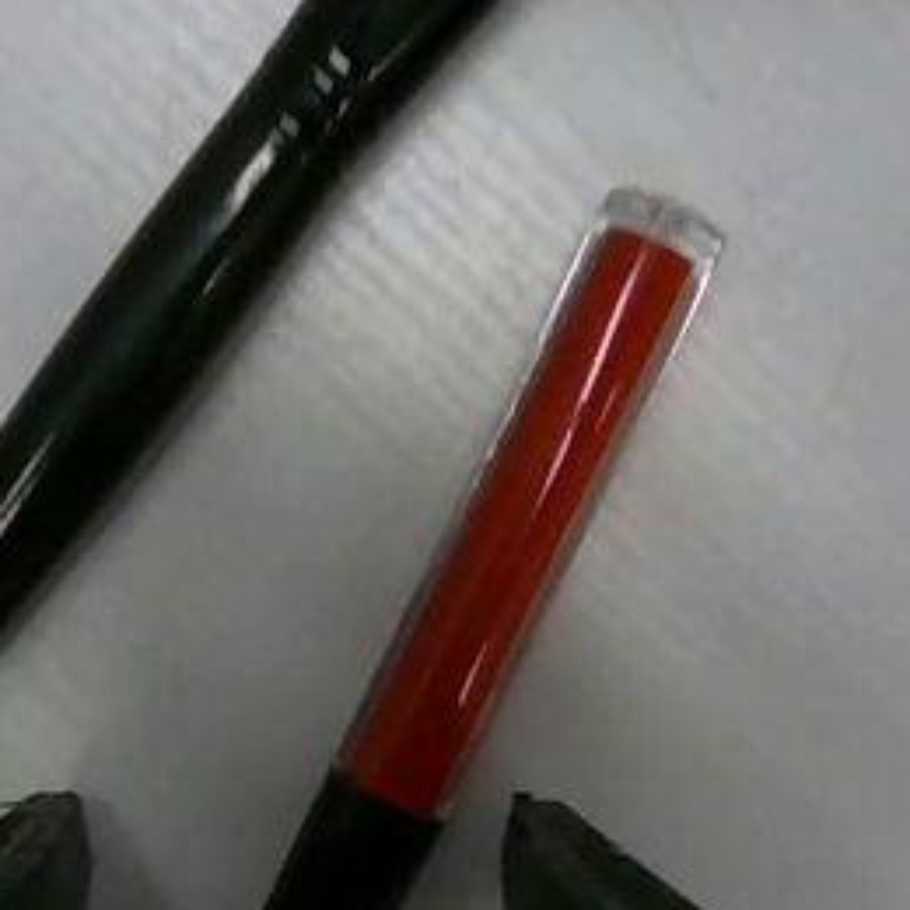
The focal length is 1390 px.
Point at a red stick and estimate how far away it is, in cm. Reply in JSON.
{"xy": [505, 519], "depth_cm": 14.0}
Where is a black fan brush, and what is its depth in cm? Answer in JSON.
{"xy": [127, 397], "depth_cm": 14.0}
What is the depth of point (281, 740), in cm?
15.1
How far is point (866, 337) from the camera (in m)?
0.142
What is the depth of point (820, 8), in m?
0.138
